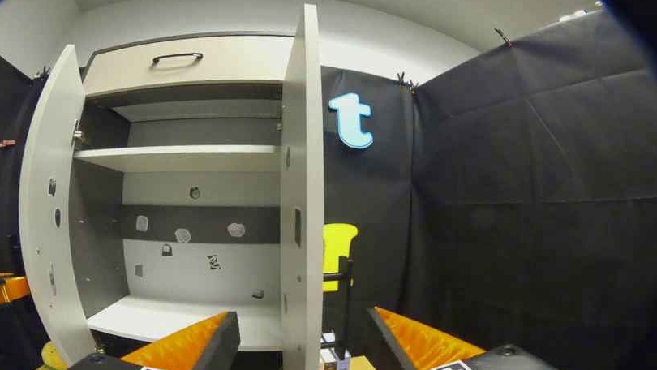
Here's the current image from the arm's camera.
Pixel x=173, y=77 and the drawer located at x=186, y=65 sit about 14mm from each other.
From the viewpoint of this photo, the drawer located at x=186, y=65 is 144mm away.
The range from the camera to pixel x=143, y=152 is 137mm.
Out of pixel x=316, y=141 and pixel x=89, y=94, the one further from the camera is pixel x=89, y=94.
